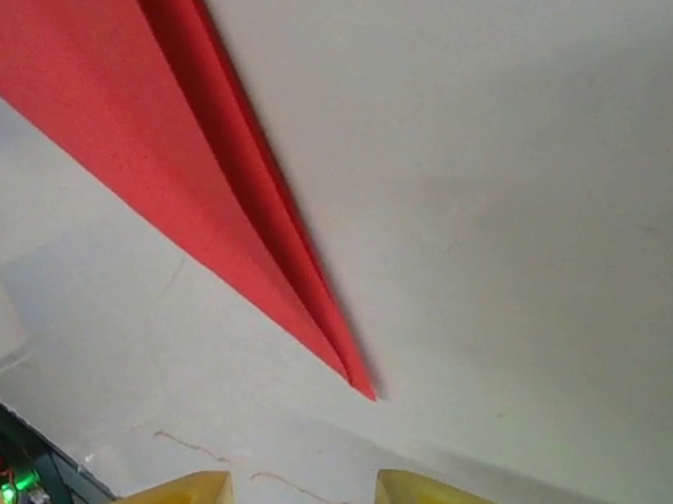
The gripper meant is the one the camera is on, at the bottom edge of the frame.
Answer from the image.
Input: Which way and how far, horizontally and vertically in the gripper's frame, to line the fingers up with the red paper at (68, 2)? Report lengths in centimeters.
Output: left: 4.3 cm; up: 6.7 cm
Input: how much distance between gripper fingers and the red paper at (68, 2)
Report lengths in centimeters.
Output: 9.6 cm
